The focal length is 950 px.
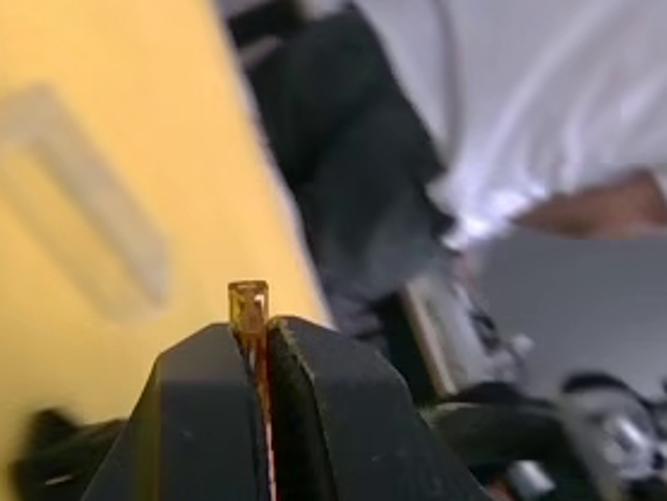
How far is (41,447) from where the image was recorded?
259mm

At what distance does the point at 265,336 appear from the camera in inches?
3.95

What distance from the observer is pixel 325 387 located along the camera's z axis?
0.257ft

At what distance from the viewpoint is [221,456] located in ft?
0.227

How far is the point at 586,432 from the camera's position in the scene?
301 millimetres

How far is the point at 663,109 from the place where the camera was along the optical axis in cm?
120.1

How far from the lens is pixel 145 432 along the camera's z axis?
7.3cm

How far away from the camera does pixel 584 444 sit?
0.965ft
